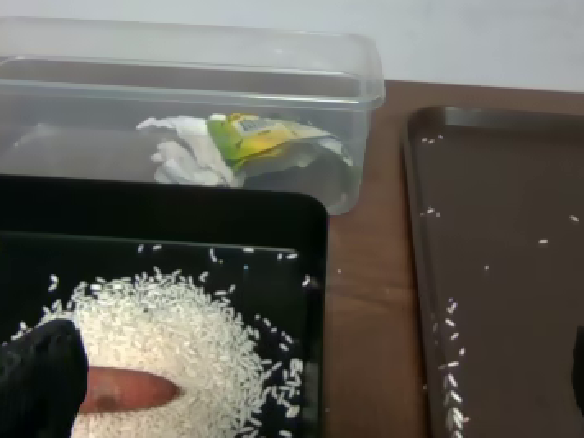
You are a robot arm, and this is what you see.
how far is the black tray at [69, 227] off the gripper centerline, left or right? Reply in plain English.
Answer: In the left-right direction, the black tray at [69, 227] is displaced from the claw by 17 centimeters left.
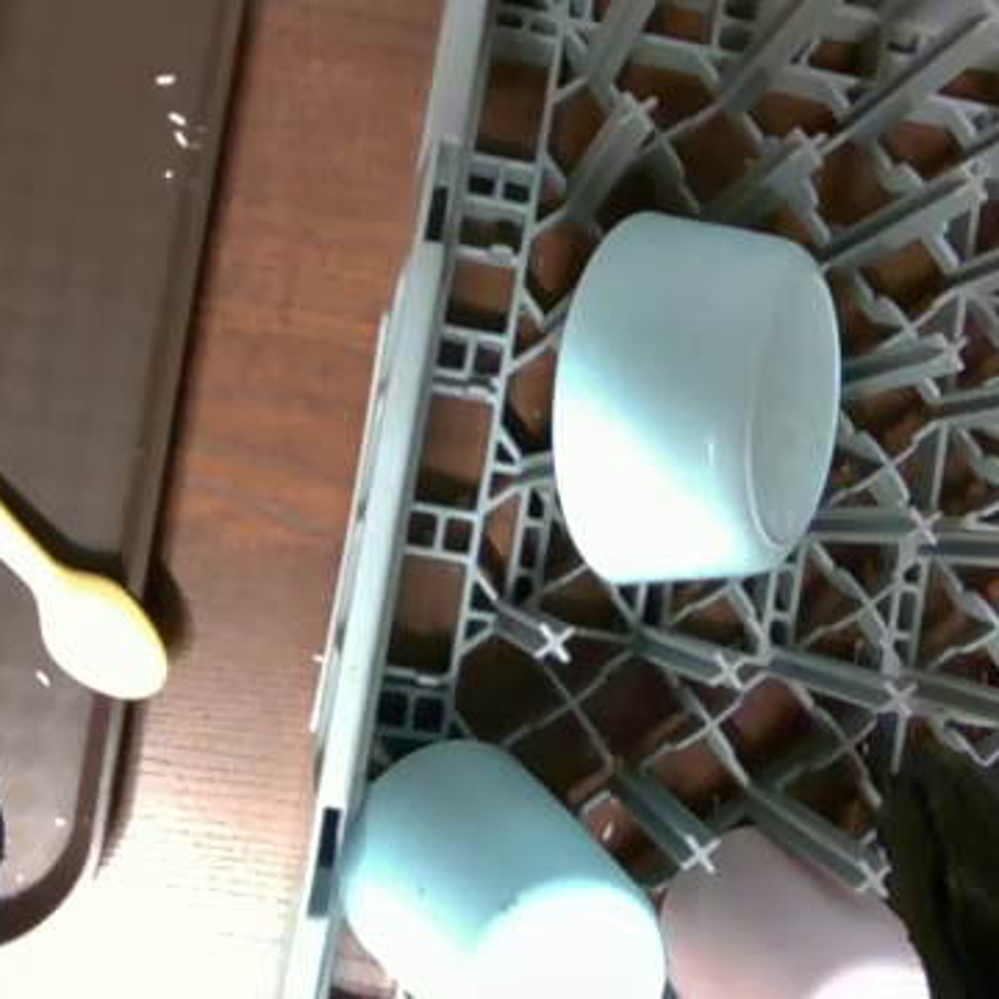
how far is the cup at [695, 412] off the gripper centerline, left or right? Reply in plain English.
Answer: In the left-right direction, the cup at [695, 412] is displaced from the claw by 7 centimeters right.
